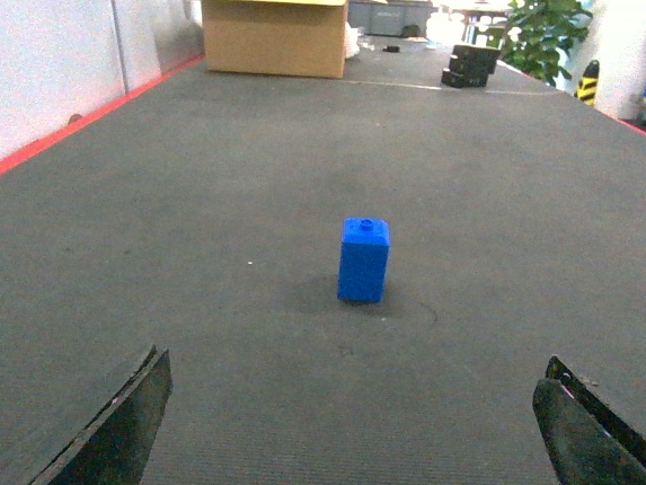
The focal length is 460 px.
> Estimate how far from the lens the spot at <185, 326> is. Answer in a sentence.
That's 16 inches.
> How far back from the lens is the spot at <368, 107>? Tell me briefly.
Estimated at 46 inches.
> Distance from camera: which is greater, the spot at <504, 248> or the spot at <275, 275>? Tell me briefly.
The spot at <504, 248>.
> Estimate how far from the lens the spot at <503, 322> is. Tell me briefly.
17 inches, roughly.
> How far does the spot at <246, 291> lie from the point of view of this shot? Answer in a sentence.
It's about 18 inches away.
> Quick one: depth of the spot at <271, 301>? Answer in a sentence.
It's roughly 18 inches from the lens.
